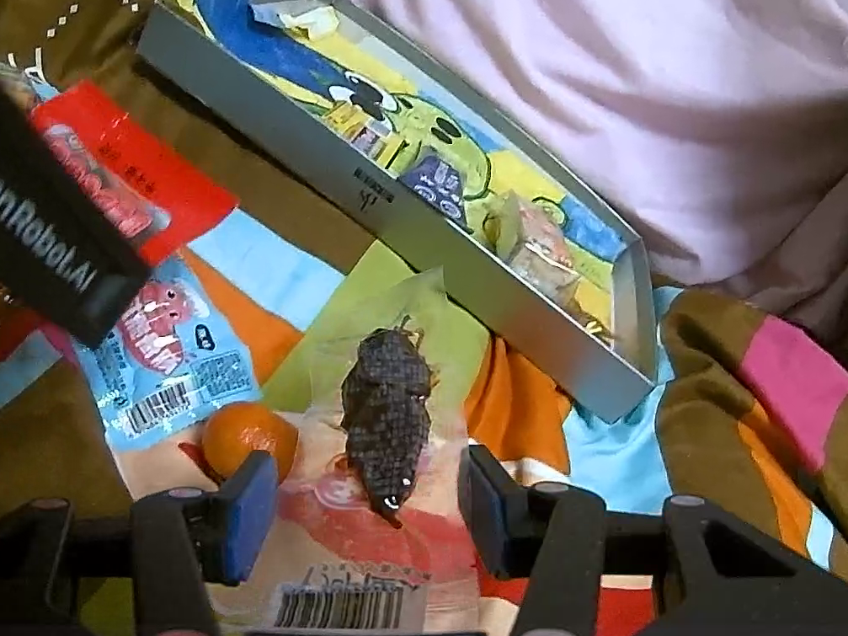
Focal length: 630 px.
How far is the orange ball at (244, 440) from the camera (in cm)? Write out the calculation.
Physical span ≈ 3.4 cm
Opposite edges: (202, 439), (297, 443)
Span in pixels = √((297 - 202)² + (443 - 439)²) = 95 px
Depth = focal length × physical span / span in pixels = 630 × 3.4 / 95 = 22.5 cm
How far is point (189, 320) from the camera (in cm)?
23.5
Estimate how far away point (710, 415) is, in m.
0.347
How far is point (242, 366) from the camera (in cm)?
24.1
